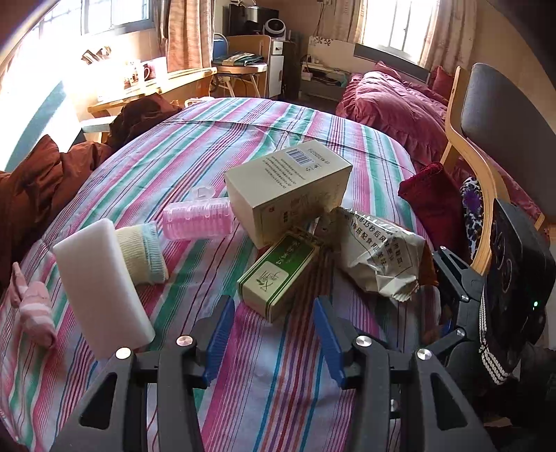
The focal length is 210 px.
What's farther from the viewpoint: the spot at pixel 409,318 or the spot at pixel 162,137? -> spot at pixel 162,137
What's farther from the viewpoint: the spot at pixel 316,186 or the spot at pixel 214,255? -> spot at pixel 214,255
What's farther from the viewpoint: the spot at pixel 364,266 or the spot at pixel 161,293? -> spot at pixel 161,293
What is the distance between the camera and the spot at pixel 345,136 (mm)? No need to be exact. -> 356
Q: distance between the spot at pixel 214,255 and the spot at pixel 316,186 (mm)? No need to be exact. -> 104
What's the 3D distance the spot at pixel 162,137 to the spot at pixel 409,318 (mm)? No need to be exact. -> 452
